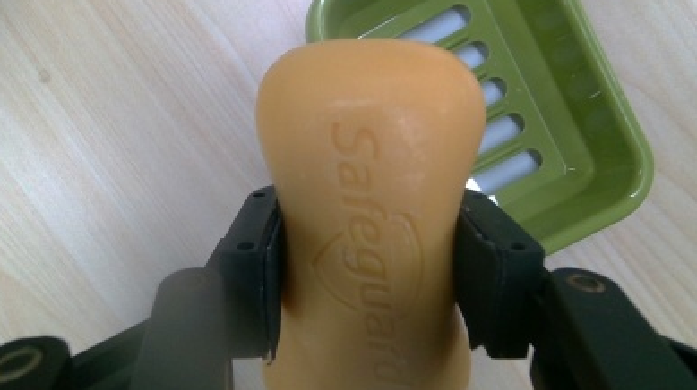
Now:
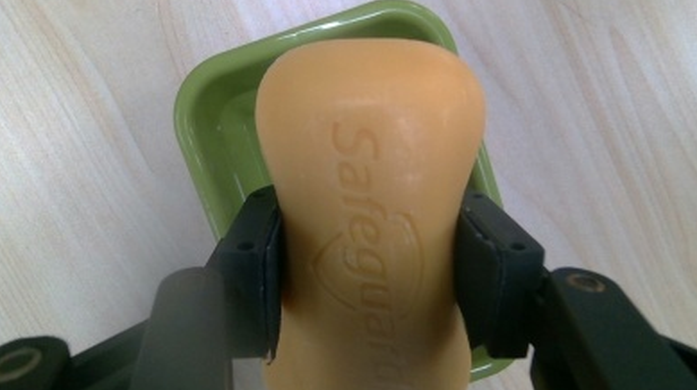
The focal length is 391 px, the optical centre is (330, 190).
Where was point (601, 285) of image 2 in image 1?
on the gripper
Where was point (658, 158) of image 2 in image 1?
out of view
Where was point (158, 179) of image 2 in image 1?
hidden
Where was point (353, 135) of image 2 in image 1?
moved
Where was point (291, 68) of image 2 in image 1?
moved
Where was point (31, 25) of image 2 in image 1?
out of view
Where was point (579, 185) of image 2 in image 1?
[665, 57]
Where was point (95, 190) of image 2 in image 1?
[228, 130]
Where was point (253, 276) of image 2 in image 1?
on the gripper
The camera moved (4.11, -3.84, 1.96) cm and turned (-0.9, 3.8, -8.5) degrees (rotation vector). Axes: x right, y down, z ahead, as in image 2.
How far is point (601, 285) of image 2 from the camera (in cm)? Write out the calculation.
Same point in image 1: it moves with the camera, so can't triangulate
Depth ≈ 6.5 cm
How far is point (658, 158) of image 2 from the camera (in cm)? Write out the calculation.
Same point in image 1: out of view, so can't triangulate
Depth ≈ 16.3 cm
